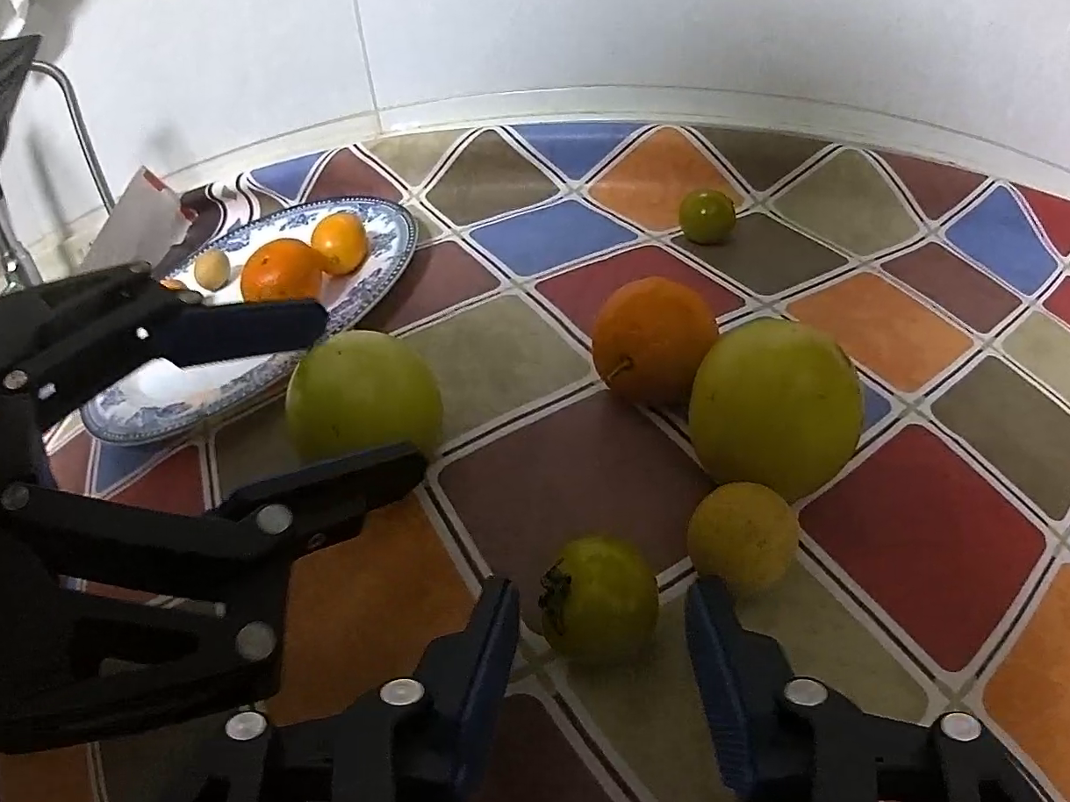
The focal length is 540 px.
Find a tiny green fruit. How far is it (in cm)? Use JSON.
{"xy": [707, 216], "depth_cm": 24.1}
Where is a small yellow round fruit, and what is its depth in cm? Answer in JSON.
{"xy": [742, 539], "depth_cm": 12.2}
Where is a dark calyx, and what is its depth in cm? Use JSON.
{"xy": [554, 592], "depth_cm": 11.1}
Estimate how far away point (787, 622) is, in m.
0.127
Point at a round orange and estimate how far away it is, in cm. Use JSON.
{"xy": [654, 339], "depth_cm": 15.6}
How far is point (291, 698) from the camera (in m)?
0.115
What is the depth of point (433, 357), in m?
0.203
